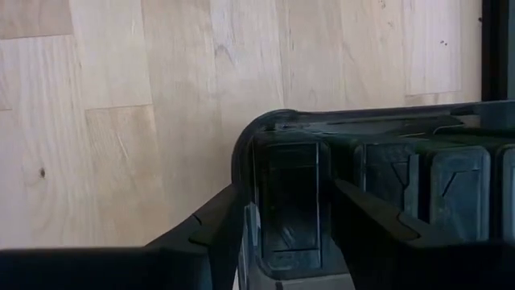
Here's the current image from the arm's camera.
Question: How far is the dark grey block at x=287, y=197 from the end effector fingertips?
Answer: 0.5 cm, roughly.

